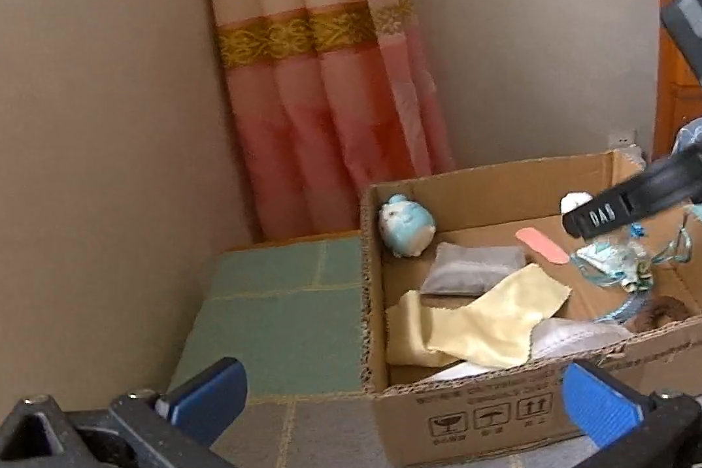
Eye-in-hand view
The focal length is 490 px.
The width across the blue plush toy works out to 5.3 cm.
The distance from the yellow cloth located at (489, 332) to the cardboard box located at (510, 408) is 7.9 cm.
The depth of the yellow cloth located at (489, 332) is 32.5 cm.
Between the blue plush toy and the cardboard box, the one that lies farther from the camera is the blue plush toy.
